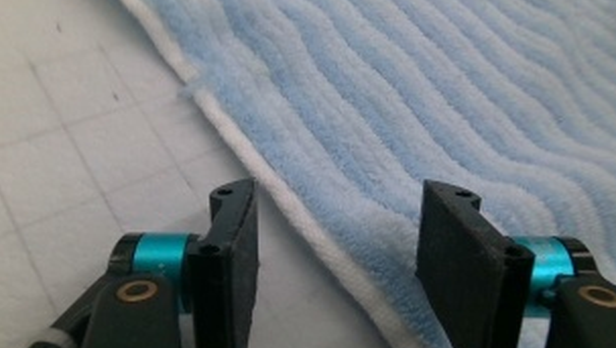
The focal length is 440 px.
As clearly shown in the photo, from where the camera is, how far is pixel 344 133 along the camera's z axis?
0.467 ft

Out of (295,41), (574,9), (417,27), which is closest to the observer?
(295,41)

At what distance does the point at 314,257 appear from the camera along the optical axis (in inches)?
4.51

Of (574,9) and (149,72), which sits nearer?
(149,72)

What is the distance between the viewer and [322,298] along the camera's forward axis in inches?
4.26

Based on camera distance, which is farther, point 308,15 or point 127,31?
point 308,15

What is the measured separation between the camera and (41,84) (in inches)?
4.75

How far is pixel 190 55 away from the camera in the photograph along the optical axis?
142 mm

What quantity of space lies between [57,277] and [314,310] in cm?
5.8

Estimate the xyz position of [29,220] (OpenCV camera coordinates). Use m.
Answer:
(-0.064, 0.011, 0.099)

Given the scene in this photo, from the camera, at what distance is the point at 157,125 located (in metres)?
0.124

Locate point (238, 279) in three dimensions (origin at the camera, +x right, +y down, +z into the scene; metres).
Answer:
(-0.012, 0.018, 0.073)

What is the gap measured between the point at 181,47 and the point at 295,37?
0.042m

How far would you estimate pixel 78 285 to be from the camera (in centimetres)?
9.4

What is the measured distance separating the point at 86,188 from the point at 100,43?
0.171 feet

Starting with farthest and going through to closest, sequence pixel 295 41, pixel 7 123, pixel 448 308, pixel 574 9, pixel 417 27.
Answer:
pixel 574 9 → pixel 417 27 → pixel 295 41 → pixel 7 123 → pixel 448 308

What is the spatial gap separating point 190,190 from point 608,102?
187mm

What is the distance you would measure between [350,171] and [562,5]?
182 millimetres

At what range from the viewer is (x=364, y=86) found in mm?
158

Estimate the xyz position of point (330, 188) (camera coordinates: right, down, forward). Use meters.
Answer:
(0.006, 0.004, 0.128)

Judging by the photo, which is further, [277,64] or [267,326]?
[277,64]

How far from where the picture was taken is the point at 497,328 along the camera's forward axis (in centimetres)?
7.1

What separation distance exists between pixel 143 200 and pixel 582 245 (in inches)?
3.79
